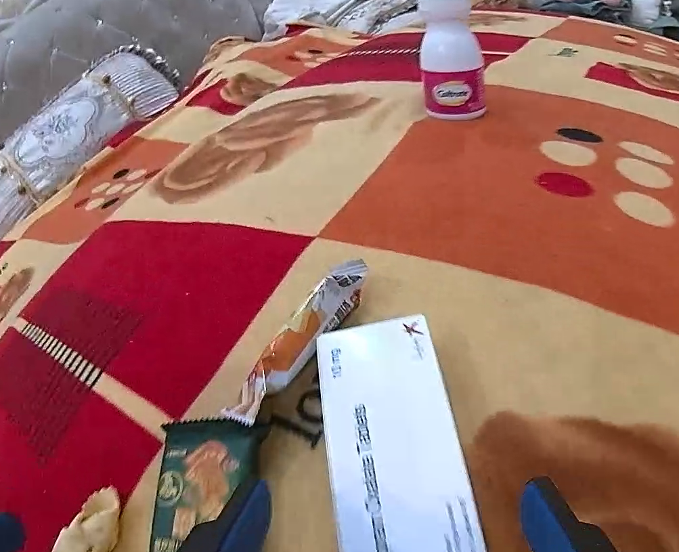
depth of the spot at column 105, row 525 ... 13.1 cm.
closer one (the pink label located at column 453, row 94, the spot at column 460, row 215) ... The spot at column 460, row 215.
depth offset the spot at column 280, row 141 relative to the spot at column 439, row 126 ... 4.9 cm.
depth reading for the spot at column 290, row 223 ... 25.8 cm.
